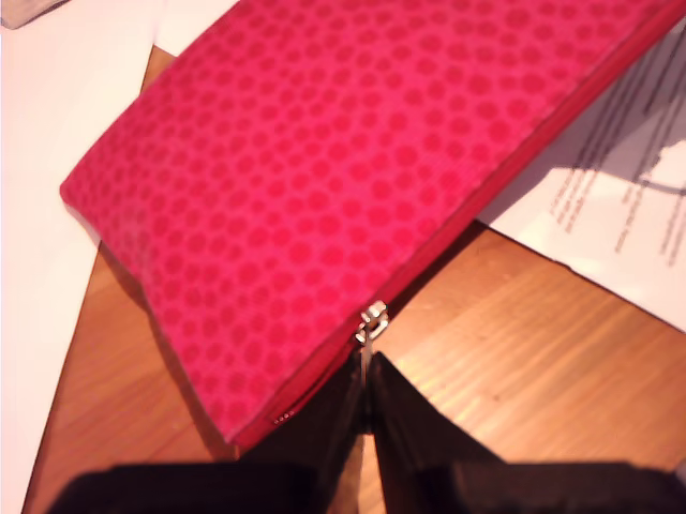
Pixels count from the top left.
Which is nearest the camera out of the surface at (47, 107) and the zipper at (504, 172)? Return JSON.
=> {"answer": "zipper at (504, 172)"}
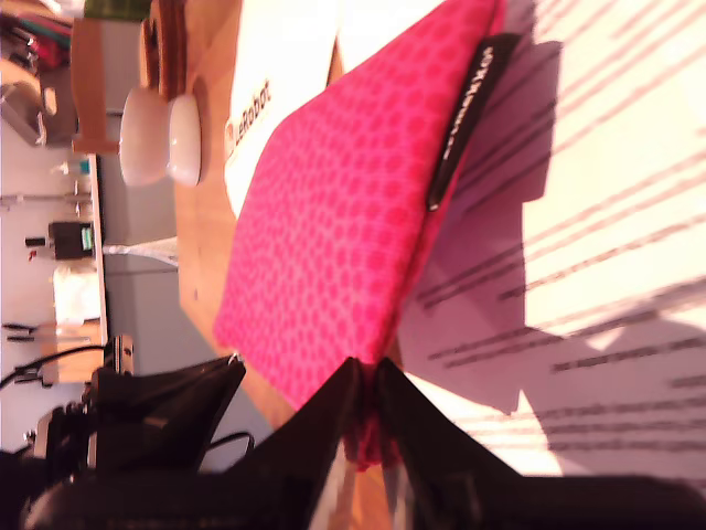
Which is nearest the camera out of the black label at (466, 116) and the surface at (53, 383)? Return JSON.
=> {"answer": "black label at (466, 116)"}
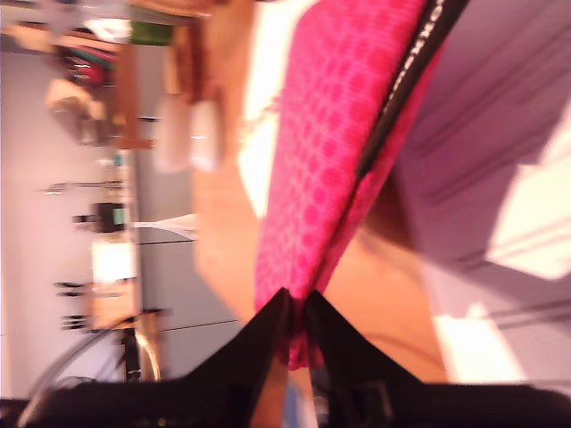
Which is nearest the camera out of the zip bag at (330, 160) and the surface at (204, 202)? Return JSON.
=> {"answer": "zip bag at (330, 160)"}
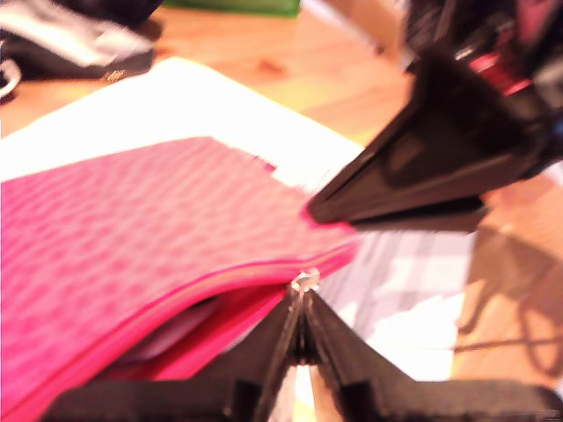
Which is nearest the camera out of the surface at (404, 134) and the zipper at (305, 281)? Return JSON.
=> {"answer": "zipper at (305, 281)"}
